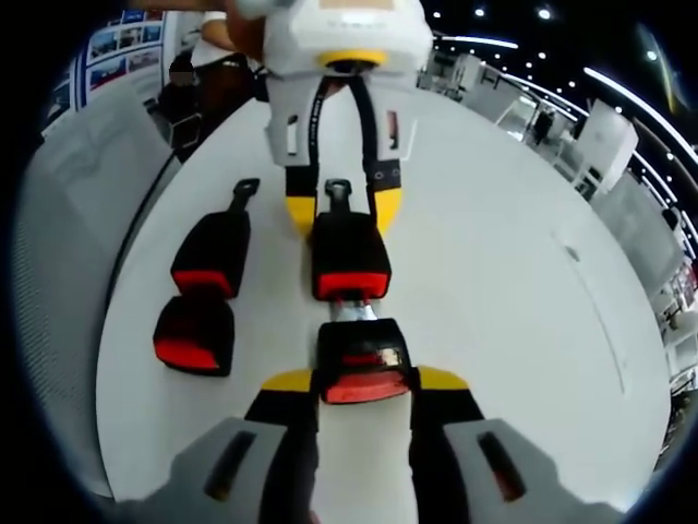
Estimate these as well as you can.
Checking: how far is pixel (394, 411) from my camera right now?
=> 11.7 cm
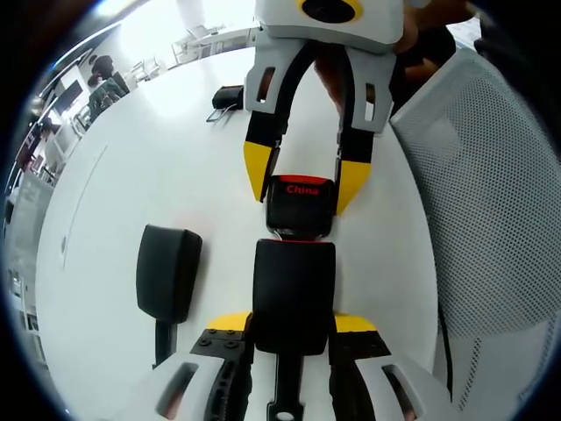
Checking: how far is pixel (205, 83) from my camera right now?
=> 26.2 cm
